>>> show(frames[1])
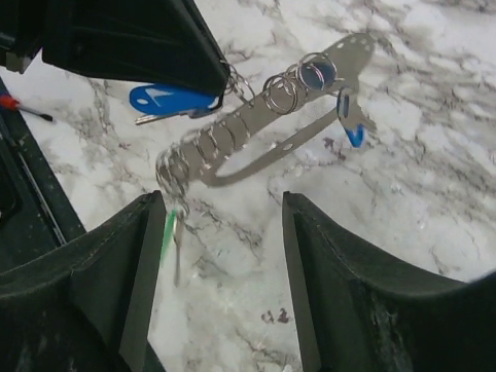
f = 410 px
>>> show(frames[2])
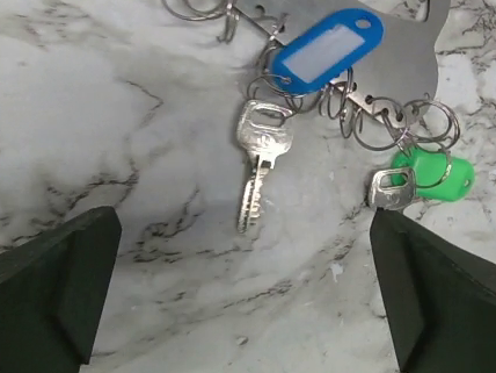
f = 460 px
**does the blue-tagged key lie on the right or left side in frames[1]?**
left

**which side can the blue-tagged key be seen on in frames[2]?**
right

